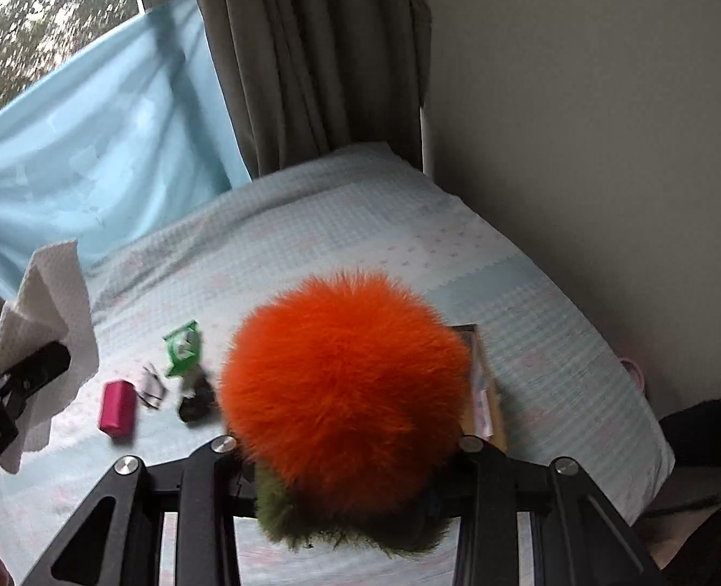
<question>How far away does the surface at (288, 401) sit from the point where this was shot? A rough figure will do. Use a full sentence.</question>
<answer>In this image, the depth of the surface at (288, 401) is roughly 7 cm.</answer>
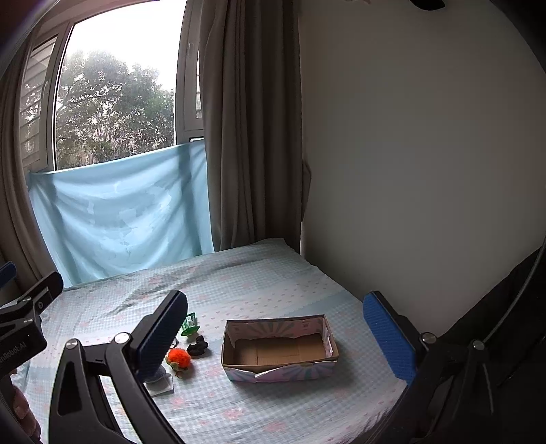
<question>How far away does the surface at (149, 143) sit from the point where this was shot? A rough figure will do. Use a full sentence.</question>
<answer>In this image, the depth of the surface at (149, 143) is roughly 98 cm.</answer>
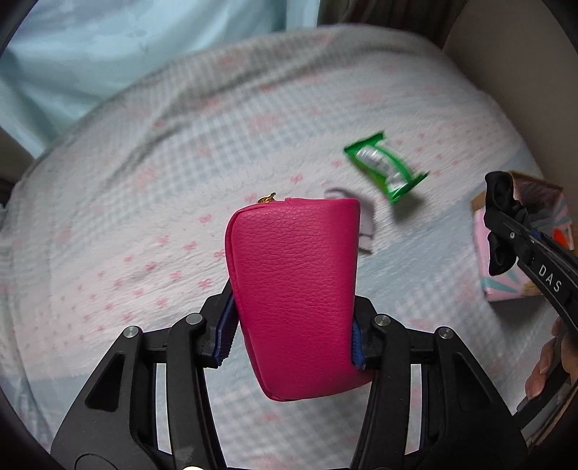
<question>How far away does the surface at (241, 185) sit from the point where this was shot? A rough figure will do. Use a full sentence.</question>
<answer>In this image, the depth of the surface at (241, 185) is roughly 27 cm.</answer>
